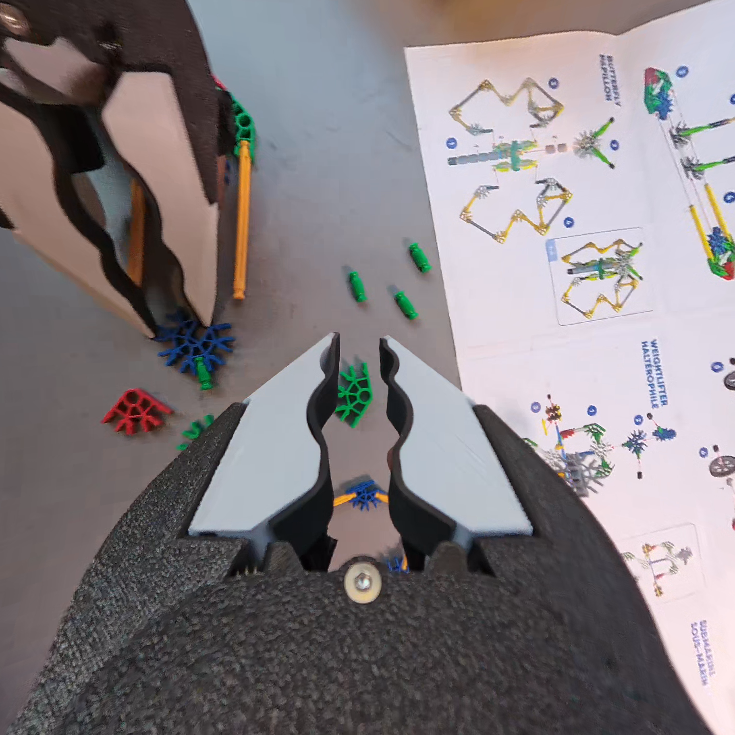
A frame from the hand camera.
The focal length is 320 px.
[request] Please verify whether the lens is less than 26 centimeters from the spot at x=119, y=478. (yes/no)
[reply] Yes
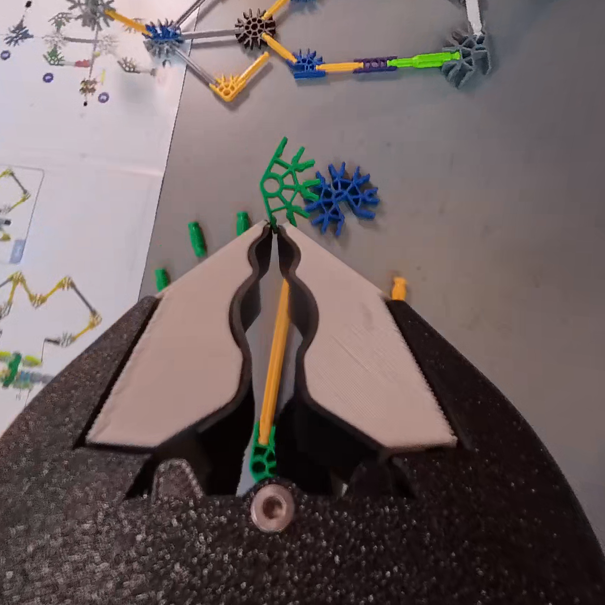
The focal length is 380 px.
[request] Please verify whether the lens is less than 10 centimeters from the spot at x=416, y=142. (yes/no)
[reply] No
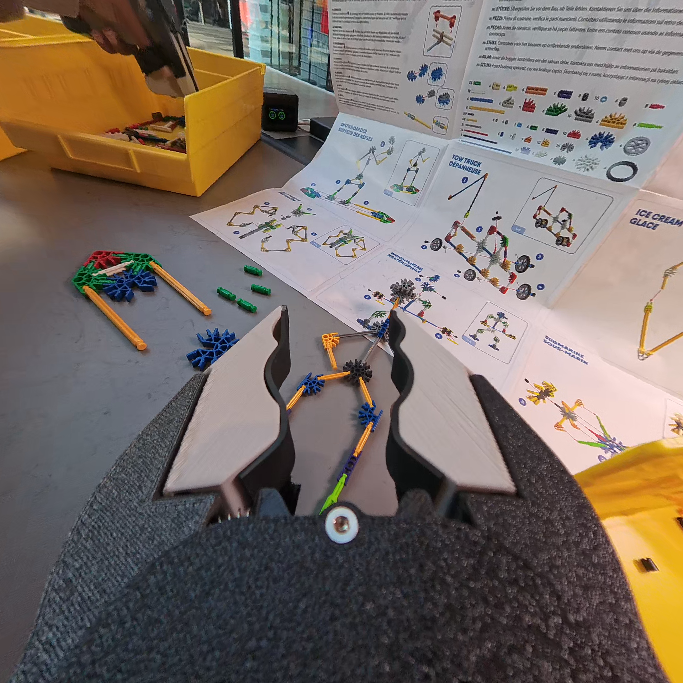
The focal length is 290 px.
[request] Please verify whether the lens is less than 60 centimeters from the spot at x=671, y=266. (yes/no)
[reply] Yes
